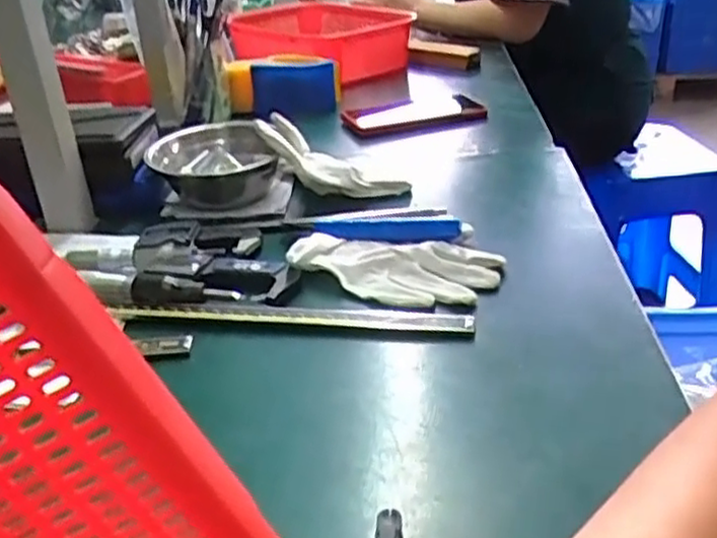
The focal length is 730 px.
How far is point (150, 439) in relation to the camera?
0.254m

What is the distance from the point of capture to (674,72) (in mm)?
2422

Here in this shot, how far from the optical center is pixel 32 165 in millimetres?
586

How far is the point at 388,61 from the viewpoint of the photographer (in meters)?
0.921

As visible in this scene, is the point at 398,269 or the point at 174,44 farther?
the point at 174,44

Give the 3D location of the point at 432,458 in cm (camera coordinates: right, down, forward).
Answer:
(3.9, 9.9, 38.3)

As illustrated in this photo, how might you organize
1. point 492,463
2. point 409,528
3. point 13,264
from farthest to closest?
point 492,463 > point 409,528 > point 13,264

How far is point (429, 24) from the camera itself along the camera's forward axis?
1160mm

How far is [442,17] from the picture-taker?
3.598 ft

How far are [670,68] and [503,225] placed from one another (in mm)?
2156

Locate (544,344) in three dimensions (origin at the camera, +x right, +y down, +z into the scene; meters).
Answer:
(0.121, 0.049, 0.473)

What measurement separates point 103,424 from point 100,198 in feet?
1.353

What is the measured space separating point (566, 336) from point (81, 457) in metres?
0.320

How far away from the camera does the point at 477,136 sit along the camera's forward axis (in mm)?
773

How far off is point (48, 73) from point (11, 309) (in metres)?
0.372

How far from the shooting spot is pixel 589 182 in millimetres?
1301

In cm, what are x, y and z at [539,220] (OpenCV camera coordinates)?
(14.7, -3.9, 59.0)

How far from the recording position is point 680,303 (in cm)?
155.2

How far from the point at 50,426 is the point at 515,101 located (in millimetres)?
716

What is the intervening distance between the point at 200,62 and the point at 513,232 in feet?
1.371

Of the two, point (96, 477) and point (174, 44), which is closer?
point (96, 477)

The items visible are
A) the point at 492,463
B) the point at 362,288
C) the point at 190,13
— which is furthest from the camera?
the point at 190,13

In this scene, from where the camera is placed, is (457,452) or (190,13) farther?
(190,13)
